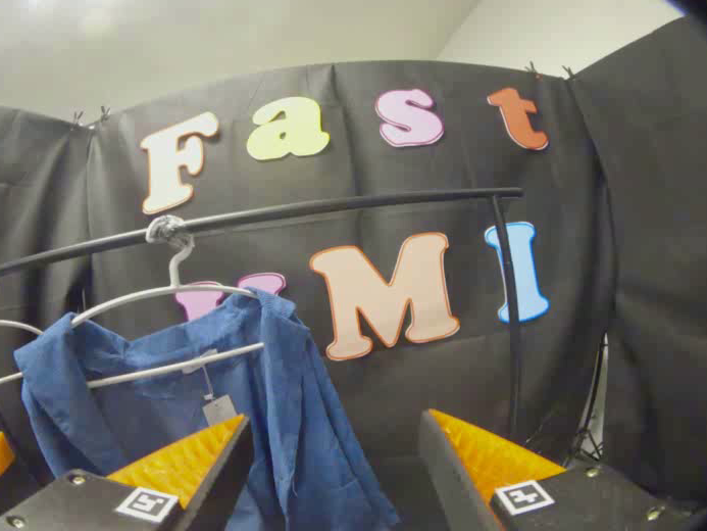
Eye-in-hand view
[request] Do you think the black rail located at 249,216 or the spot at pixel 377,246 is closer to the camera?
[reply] The black rail located at 249,216
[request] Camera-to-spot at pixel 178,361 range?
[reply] 341 mm
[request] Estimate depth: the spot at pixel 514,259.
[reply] 803 mm
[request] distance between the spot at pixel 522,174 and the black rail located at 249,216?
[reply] 838 mm
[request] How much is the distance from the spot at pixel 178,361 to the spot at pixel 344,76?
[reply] 1027 mm
